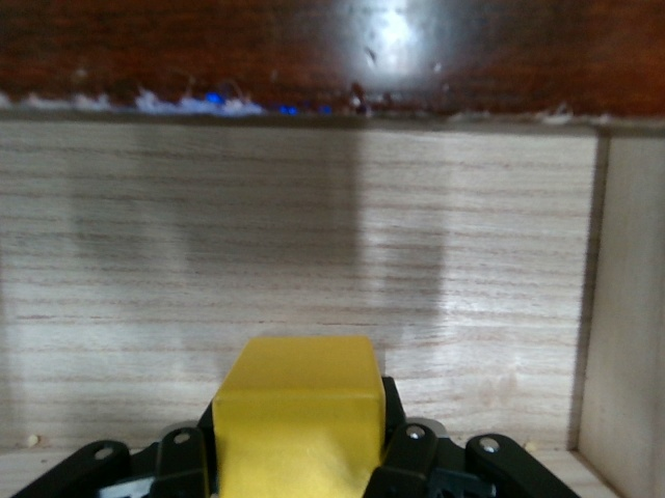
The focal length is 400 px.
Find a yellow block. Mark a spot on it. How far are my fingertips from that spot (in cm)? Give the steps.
Where the fingertips would meet: at (308, 396), depth ≈ 16.4 cm
Yellow block: at (298, 405), depth ≈ 11.4 cm
Ahead = object depth − fingertip depth = 11.4 − 16.4 = -5.0 cm
Right of the fingertips ≈ 0.0 cm
Down from the fingertips ≈ -1.6 cm
Straight-line distance = √(ahead² + right² + down²) = √((-5.0)² + 0.0² + (-1.6)²) = 5.2 cm
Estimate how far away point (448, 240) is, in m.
0.159
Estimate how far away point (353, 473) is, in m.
0.116
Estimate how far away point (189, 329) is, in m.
0.161
